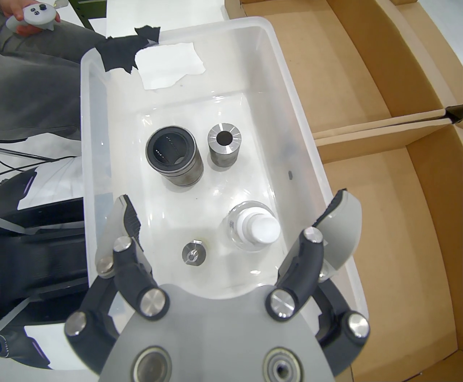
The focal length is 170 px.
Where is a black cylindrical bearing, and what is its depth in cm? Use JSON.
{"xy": [174, 155], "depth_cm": 22.2}
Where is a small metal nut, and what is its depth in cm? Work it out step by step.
Pixel: (194, 254)
Edges: (194, 240), (194, 265)
Size in pixels = 265 - 240 = 25 px
Real size ≈ 2.5 cm
Depth = focal length × real size / size in pixels = 170 × 2.5 / 25 = 17.0 cm
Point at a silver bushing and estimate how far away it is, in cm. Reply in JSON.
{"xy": [224, 145], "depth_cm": 20.6}
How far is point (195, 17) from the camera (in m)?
0.299
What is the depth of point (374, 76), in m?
0.263
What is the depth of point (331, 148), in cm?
18.6
